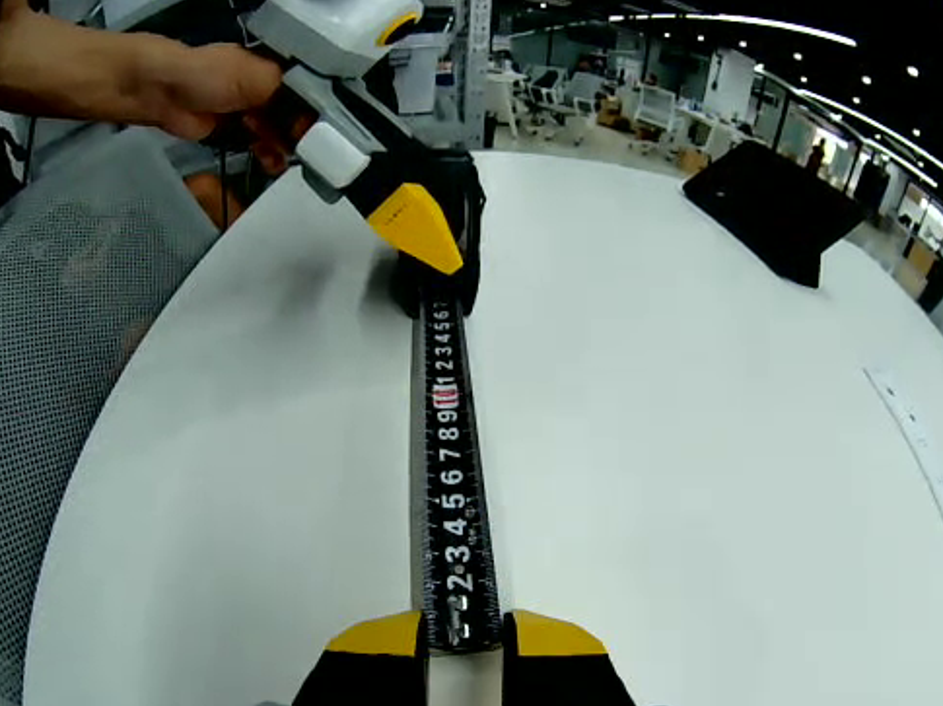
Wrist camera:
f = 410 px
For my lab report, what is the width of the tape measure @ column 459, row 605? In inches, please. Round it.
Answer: about 1in
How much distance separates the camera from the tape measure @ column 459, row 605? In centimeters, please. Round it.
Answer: about 11cm
